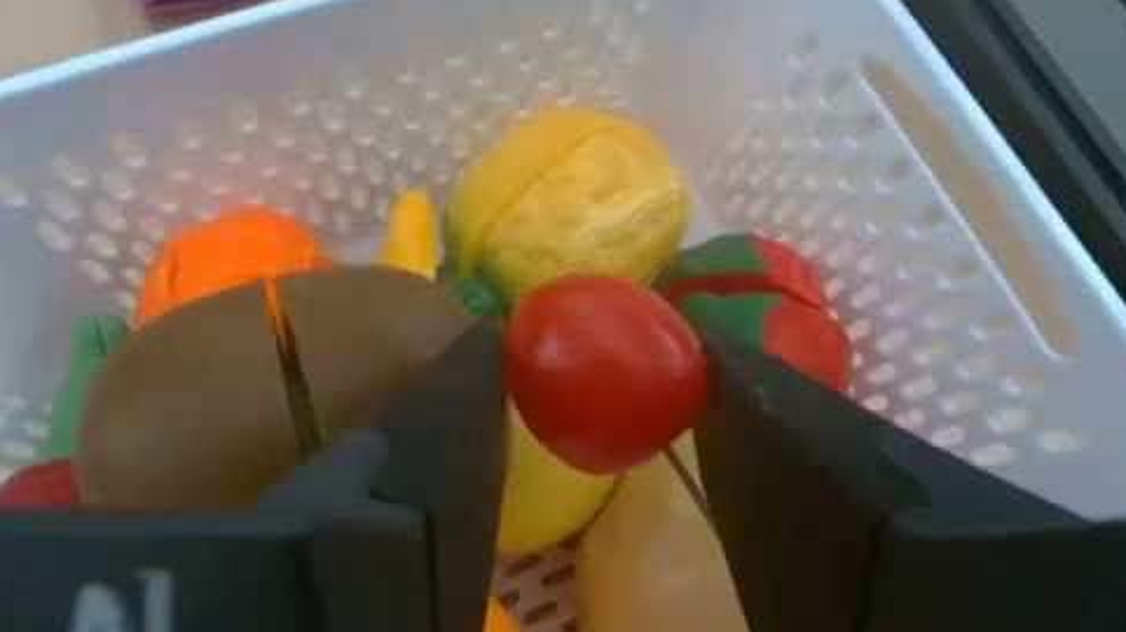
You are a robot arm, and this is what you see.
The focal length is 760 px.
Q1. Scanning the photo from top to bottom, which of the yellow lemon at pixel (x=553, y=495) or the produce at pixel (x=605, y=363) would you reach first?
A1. The produce

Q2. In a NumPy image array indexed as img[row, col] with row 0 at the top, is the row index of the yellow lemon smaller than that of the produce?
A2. No

